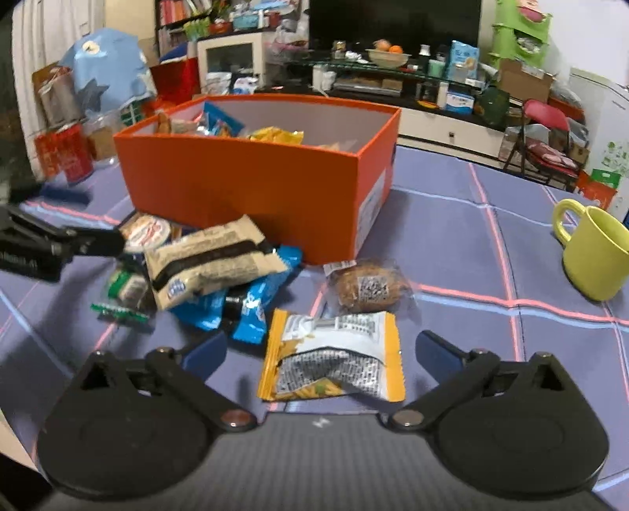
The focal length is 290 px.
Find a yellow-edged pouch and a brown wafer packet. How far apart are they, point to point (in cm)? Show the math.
Yellow-edged pouch: at (357, 348), depth ≈ 15.4 cm
Brown wafer packet: at (206, 261), depth ≈ 18.0 cm
Difference across the image ≈ 10.5 cm
Depth difference = 18.0 - 15.4 = 2.6 cm
Total distance = sqrt(difference across the image^2 + depth difference^2) = sqrt(10.5^2 + 2.6^2) = 10.8 cm
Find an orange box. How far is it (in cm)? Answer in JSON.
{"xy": [315, 199], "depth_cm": 20.0}
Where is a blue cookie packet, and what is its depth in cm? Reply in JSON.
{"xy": [239, 307], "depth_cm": 18.1}
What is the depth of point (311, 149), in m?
0.17
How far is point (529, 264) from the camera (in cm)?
25.2
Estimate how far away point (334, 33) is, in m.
1.35
